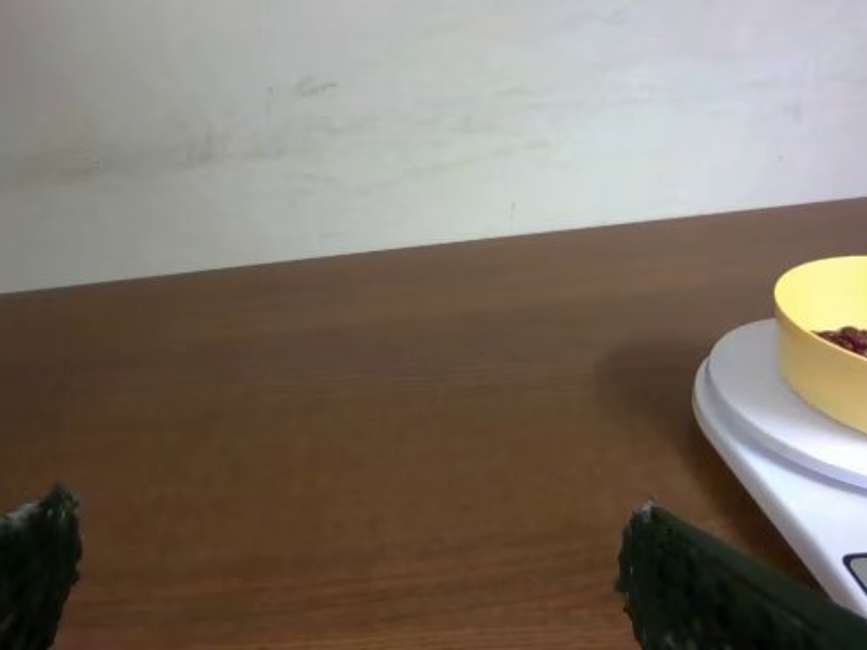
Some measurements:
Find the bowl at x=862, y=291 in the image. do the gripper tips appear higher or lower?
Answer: Lower.
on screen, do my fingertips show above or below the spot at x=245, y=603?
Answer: Above.
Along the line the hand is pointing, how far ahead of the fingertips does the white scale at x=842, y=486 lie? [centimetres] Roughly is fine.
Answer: 14 cm.
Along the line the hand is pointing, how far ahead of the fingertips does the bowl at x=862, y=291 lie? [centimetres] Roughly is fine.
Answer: 22 cm.
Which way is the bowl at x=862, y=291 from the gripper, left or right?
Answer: Right.
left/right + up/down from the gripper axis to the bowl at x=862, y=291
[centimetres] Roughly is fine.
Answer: 27 cm to the right, 5 cm down.
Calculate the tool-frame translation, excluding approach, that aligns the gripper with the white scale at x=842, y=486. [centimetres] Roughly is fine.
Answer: 22 cm to the right, 11 cm down.
